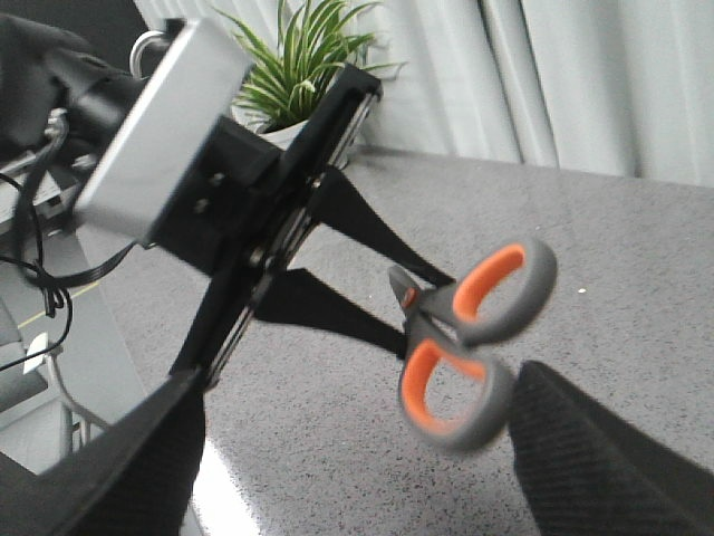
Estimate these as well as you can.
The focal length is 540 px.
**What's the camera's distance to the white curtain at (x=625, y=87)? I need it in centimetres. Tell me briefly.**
It's about 66.6 centimeters away.

